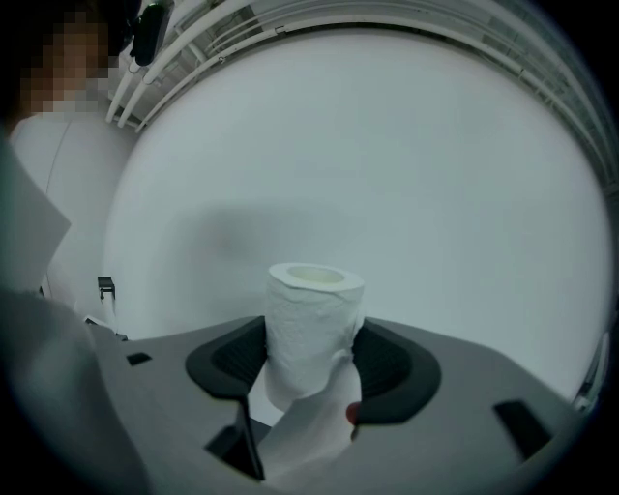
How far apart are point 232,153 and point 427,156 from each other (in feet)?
1.158

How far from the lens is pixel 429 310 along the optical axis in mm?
149

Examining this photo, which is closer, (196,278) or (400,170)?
(400,170)

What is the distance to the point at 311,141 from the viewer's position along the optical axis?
21.1cm

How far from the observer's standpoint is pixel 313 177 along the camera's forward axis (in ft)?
0.659

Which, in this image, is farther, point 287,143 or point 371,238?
point 287,143

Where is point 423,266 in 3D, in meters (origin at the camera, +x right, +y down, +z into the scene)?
(0.144, 0.026, 0.159)

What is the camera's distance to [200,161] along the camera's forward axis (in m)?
0.265

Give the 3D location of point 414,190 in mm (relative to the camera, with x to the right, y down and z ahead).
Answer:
(143, -75, 168)

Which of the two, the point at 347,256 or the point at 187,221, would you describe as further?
the point at 187,221

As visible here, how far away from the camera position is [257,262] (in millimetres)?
203

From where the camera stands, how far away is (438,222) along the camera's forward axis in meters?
0.159

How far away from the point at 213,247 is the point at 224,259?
1.42 inches

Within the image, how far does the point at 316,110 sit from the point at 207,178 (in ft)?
0.850

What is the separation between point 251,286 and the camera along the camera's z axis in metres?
0.200

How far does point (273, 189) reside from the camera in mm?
213

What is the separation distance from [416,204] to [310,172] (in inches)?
6.10

